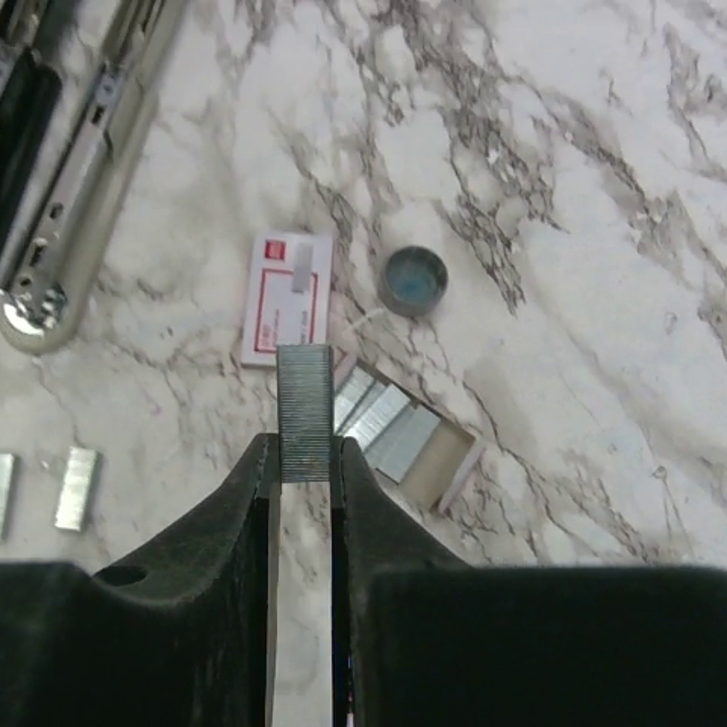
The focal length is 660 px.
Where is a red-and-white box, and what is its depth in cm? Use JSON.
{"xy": [290, 291], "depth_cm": 31.5}
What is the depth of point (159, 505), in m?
0.292
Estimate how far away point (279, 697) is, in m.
0.274
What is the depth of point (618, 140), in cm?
36.8
